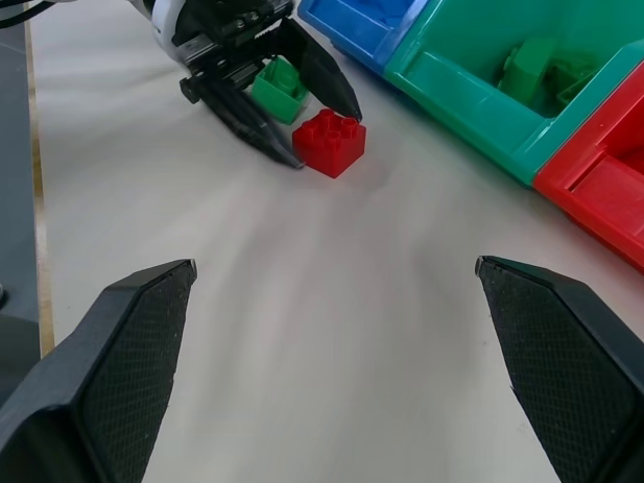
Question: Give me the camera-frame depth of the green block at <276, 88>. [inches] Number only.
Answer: 10.1

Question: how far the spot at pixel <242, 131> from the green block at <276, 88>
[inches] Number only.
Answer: 1.7

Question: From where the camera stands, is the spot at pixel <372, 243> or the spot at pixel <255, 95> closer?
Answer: spot at pixel <372, 243>

